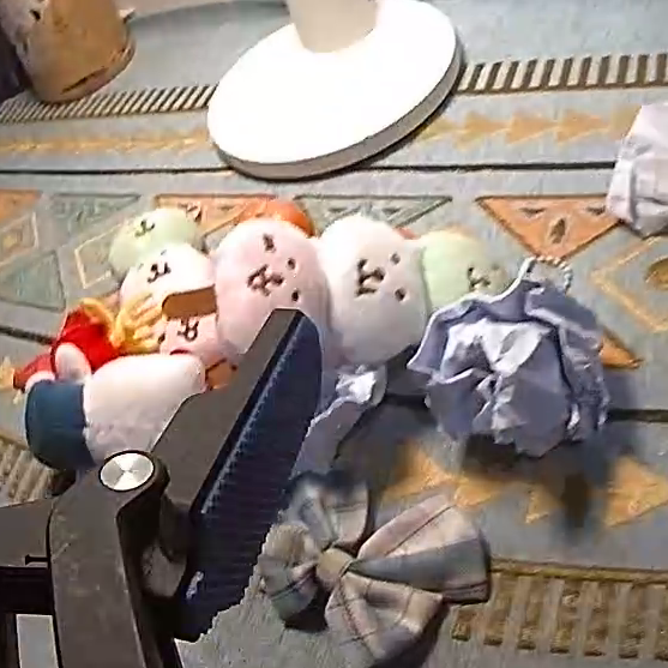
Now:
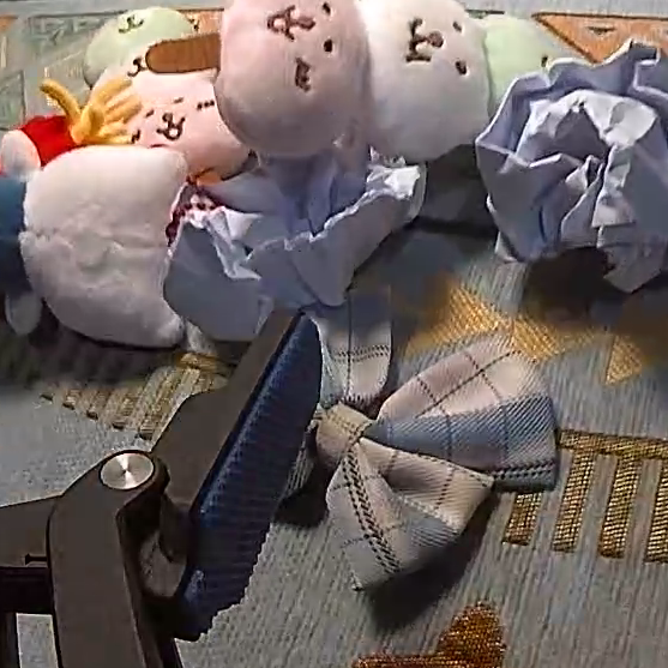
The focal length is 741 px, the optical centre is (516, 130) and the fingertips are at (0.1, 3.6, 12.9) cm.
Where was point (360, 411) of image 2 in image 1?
[345, 552]
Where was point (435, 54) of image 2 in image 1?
[379, 286]
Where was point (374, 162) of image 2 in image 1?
[340, 374]
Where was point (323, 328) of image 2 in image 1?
[316, 491]
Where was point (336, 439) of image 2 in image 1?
[330, 573]
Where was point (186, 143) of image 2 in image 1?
[201, 344]
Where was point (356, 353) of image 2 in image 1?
[342, 506]
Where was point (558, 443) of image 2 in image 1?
[488, 568]
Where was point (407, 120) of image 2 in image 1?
[361, 340]
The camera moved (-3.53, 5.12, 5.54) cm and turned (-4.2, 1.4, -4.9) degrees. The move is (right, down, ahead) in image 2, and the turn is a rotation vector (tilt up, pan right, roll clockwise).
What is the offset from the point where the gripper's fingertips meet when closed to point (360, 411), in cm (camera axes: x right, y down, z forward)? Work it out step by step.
Match in image 1: (345, 552)
Lens distortion: too large to triangulate
Depth: about 16.5 cm
Right of the camera: about -3.7 cm
Down from the camera: about 6.7 cm
From the fingertips = (right, down, depth) - fingertips = (-3.7, 6.7, 16.5) - (0.1, 3.6, 12.9) = (-3.8, 3.1, 3.6) cm
Would closing now pinch that exact spot? no
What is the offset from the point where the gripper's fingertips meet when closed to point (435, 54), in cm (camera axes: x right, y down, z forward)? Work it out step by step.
Match in image 1: (379, 286)
Lens distortion: small
With the camera's turn undone = (379, 286) rotated by (4.2, -1.4, 4.9) degrees = (352, 218)
Disparity in y = 218 - 54 = 164 px
Pixels from centre = 218 - 130 = 88 px
Depth = (focal length * move down - pixels from centre * move ahead) / disparity = (741 * 5.12 - 88 * 5.54) / 164 = (3793.92 - 487.52) / 164 = 3306.4 / 164 = 20.2 cm
Right of the camera = (x - centre x) * depth / focal length = (435 - 516) * 20.2 / 741 = -2.2 cm
Down from the camera = (y - centre y) * depth / focal length = (54 - 130) * 20.2 / 741 = -2.1 cm
From the fingertips = (right, down, depth) - fingertips = (-2.2, -2.1, 20.2) - (0.1, 3.6, 12.9) = (-2.3, -5.7, 7.3) cm
Would closing now pinch that exact spot? no
